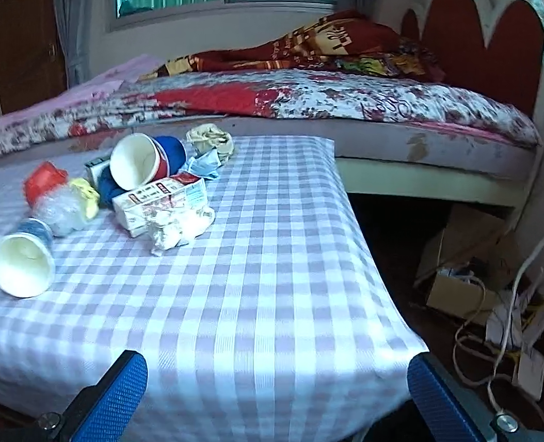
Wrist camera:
<question>How far is the surface at column 48, row 114 from where the picture was taken? (Unit: mm)</question>
<answer>737 millimeters.</answer>
<question>how far past the surface at column 444, row 160 is the surface at column 176, row 23, depth-wise
(Unit: mm)</question>
<answer>1046 millimeters.</answer>
<question>Estimate the distance between the camera and the surface at column 90, row 324. (Unit: mm)</question>
<answer>228 millimeters.</answer>
<question>What's nearer the camera in this picture, the surface at column 12, row 278 or the surface at column 412, row 104?</question>
<answer>The surface at column 12, row 278.</answer>
